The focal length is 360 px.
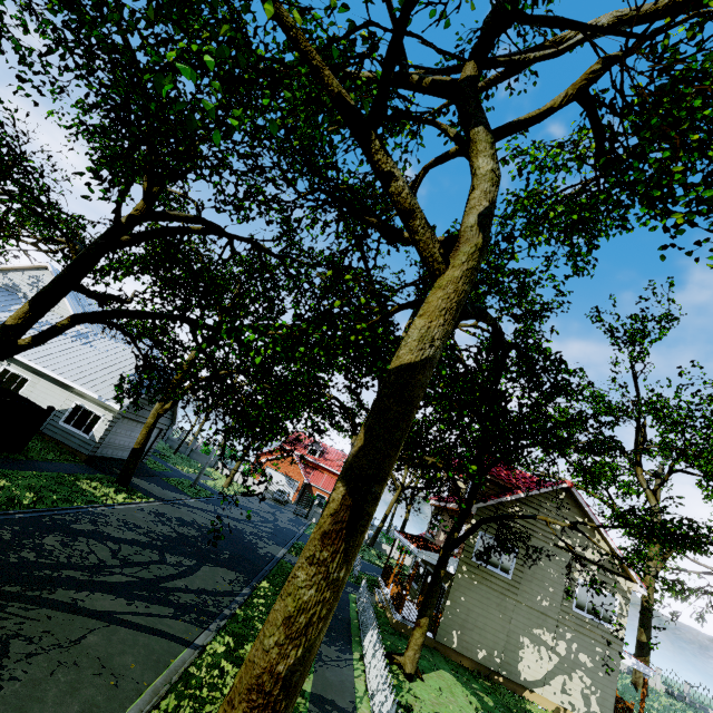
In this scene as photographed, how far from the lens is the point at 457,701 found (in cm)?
1188

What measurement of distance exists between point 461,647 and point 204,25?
904 inches

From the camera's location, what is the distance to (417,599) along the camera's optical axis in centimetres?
2069

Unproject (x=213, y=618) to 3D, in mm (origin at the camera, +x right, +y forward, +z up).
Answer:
(-4107, 10227, -7526)

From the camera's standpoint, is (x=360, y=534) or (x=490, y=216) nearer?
(x=360, y=534)

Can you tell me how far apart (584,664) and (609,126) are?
69.2 feet

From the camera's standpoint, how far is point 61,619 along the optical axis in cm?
734

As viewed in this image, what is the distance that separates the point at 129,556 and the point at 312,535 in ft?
35.7

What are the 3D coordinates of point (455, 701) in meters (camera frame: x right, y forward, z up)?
(3.27, 11.81, -11.42)

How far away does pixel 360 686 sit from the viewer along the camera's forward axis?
1011cm

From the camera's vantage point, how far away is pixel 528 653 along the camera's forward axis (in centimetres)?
1606

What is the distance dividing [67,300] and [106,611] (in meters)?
24.3

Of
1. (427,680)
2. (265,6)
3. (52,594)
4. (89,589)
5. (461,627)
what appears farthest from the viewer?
(461,627)

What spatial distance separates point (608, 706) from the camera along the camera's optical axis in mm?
15523

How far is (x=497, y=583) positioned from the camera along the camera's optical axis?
17.0 metres

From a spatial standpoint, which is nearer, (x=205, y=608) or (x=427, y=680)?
(x=205, y=608)

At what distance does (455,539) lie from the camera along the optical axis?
13414 millimetres

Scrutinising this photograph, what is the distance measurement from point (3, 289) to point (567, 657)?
132ft

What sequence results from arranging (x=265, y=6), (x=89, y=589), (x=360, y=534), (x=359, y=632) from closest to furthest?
1. (x=360, y=534)
2. (x=265, y=6)
3. (x=89, y=589)
4. (x=359, y=632)

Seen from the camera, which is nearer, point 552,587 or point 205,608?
point 205,608

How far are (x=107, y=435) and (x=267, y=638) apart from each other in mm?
20774

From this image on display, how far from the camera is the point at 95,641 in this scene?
7.21 m

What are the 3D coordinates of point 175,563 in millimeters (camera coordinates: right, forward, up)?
(-6375, 12555, -7278)
